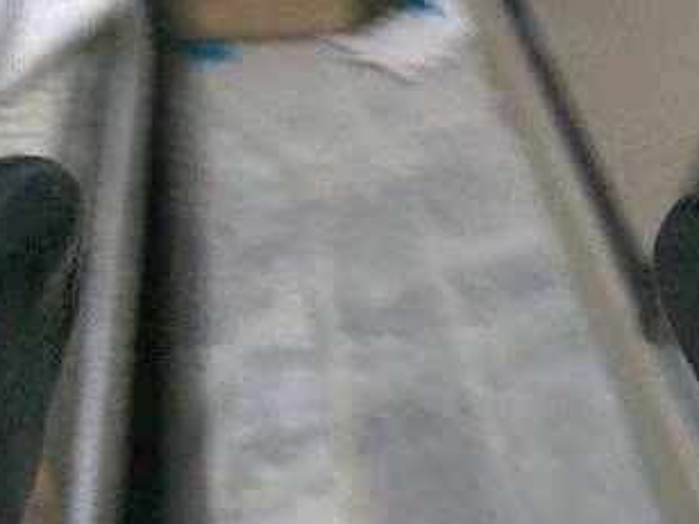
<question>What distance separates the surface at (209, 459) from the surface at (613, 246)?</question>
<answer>~19.9 inches</answer>
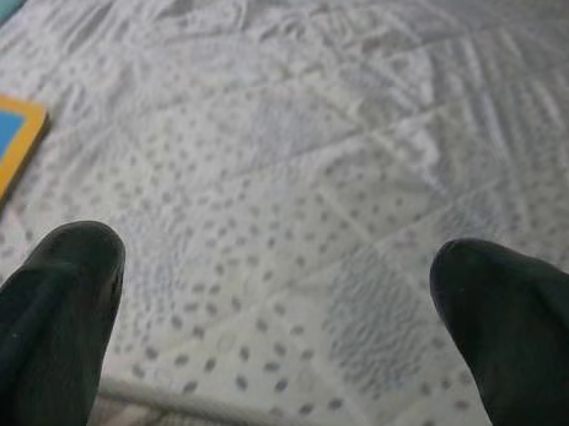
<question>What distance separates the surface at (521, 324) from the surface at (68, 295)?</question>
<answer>~2.7 inches</answer>
